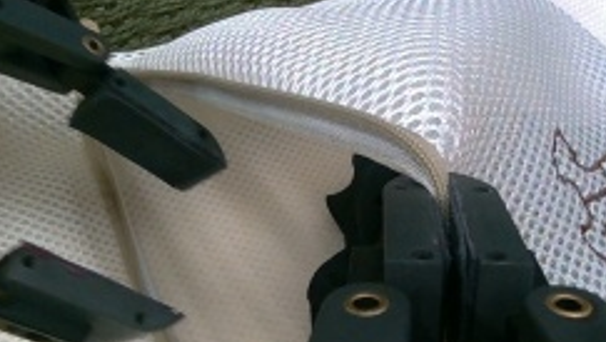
Input: How much greater is the camera distance to the point at (120, 48) than to the point at (8, 71)? In centimetres, please. Answer in JSON.
Output: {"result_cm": 12.0}
Input: How much greater is the camera distance to the point at (88, 235) than to the point at (427, 223)? In centimetres, please. Answer in JSON.
Output: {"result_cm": 15.3}
Input: How much greater is the camera distance to the point at (56, 225) than to the point at (150, 101)? In centimetres, please. Answer in JSON.
Output: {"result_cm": 8.8}
Input: the point at (180, 248) further than 20 centimetres from cam
Answer in JSON.
Output: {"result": true}
Input: I'd like to know the distance between the point at (56, 225) and the point at (150, 101). In centimetres, please. Answer in JSON.
Output: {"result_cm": 11.4}
Input: Please estimate how far the point at (120, 48) lies from the point at (88, 235). In centimetres, please. Answer in JSON.
Output: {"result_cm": 8.8}
Input: Taking depth into account, what's the distance between the point at (8, 71) and the point at (427, 223)? In centimetres, please. Answer in JSON.
Output: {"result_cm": 11.7}
